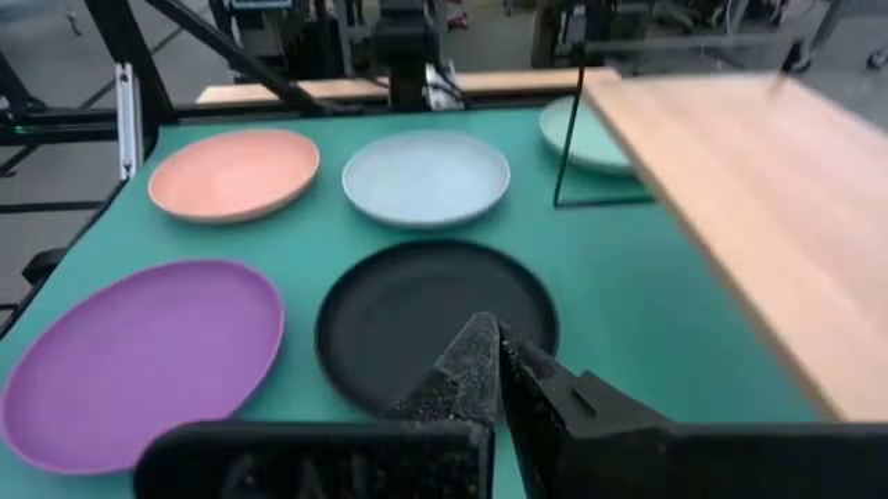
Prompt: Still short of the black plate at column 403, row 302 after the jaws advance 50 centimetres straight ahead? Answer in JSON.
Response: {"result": false}

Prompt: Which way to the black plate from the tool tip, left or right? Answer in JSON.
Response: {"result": "left"}

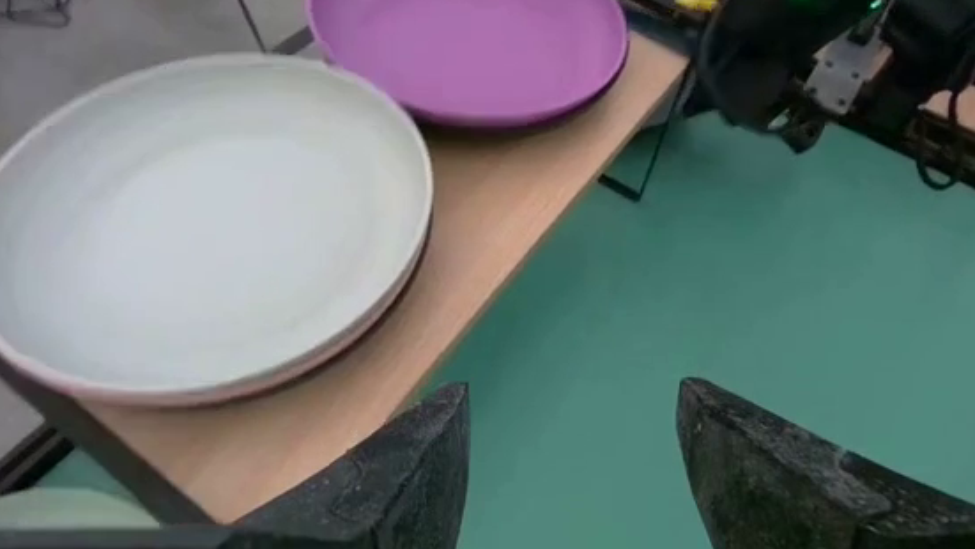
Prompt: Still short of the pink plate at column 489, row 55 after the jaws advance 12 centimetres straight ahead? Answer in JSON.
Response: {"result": true}

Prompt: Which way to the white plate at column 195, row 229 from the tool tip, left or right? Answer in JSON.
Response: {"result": "left"}

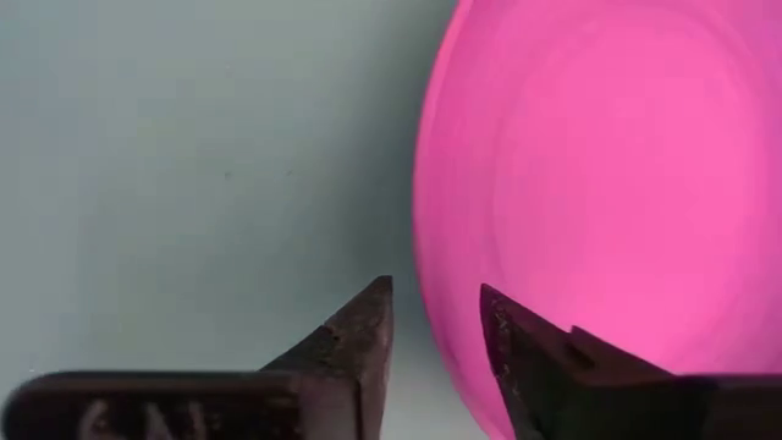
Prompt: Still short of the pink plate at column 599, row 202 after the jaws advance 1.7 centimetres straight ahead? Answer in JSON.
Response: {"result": true}

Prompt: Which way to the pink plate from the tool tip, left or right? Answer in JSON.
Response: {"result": "right"}

